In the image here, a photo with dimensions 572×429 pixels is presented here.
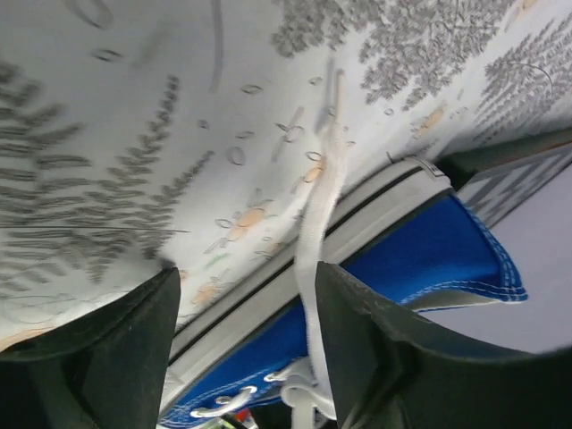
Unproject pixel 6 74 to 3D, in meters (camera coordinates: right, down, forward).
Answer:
(-0.045, -0.023, 0.058)

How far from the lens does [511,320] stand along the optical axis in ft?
2.070

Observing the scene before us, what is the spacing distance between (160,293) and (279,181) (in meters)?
0.057

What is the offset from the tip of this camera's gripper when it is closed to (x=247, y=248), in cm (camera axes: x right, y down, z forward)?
(-0.2, -0.5, 2.2)

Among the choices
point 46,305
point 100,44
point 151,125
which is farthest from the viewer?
point 46,305

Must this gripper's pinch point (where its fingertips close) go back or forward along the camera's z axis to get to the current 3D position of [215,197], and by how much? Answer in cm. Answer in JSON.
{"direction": "back", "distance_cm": 2.5}

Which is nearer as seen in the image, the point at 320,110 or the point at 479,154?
the point at 320,110

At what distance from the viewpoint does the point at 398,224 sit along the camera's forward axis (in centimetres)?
18.0

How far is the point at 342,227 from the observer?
0.186 meters

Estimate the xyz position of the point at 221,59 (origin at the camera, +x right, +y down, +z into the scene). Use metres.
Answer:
(-0.014, -0.033, 0.082)

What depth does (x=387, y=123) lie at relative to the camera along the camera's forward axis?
0.154 m

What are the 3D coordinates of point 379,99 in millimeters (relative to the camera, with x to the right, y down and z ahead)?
(32, -40, 136)

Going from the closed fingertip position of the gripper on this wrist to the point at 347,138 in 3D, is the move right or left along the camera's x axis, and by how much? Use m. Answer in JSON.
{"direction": "right", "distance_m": 0.038}

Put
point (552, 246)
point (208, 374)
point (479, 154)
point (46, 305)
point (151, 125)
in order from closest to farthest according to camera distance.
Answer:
point (151, 125) → point (46, 305) → point (208, 374) → point (479, 154) → point (552, 246)

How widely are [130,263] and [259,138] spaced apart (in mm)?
60

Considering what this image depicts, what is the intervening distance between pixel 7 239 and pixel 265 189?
3.20 inches

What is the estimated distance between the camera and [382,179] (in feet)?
0.608

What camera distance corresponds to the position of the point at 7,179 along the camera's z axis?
0.073 m

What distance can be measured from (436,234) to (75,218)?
15.0 centimetres

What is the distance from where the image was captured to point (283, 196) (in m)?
0.151

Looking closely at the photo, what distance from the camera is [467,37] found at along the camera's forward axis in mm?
138

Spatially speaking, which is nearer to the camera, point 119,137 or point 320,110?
point 119,137

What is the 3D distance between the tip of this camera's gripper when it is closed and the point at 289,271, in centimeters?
4.8

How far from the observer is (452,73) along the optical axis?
15.3cm

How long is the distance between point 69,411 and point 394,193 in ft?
0.509

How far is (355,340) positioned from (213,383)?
14.0 centimetres

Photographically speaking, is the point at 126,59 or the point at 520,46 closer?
the point at 126,59
